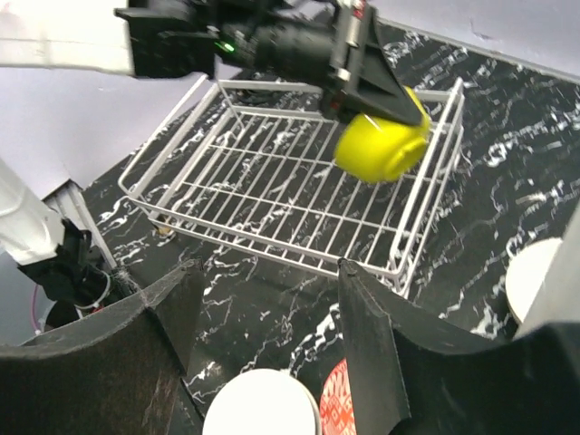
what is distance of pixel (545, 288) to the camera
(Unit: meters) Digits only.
0.158
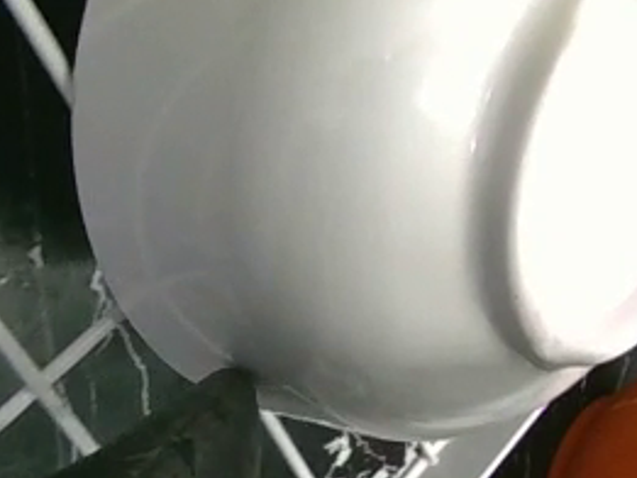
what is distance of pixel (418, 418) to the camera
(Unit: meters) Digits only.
0.146
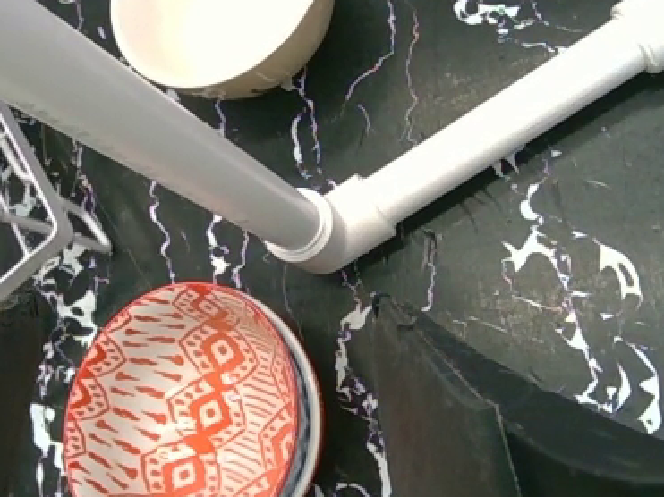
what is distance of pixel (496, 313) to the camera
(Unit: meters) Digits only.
0.355
